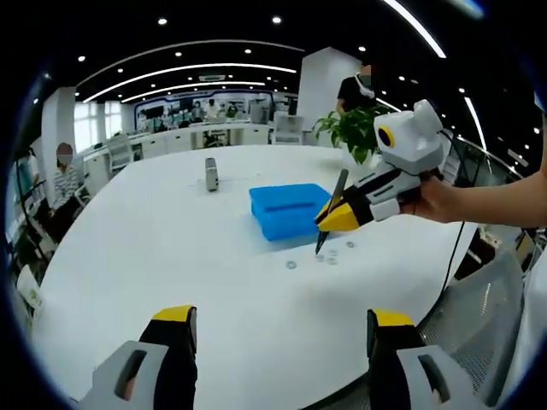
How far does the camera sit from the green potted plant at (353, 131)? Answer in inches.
I'd estimate 24.5 in.
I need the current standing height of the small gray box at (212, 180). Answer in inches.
I'd say 2.8 in.
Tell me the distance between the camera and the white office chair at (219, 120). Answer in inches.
Depth: 153.0 in.
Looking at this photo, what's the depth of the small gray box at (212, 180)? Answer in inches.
Maybe 17.7 in.
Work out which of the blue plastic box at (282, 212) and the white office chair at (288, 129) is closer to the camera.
I'd say the blue plastic box.
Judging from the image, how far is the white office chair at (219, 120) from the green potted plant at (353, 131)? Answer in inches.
That's roughly 173.5 in.
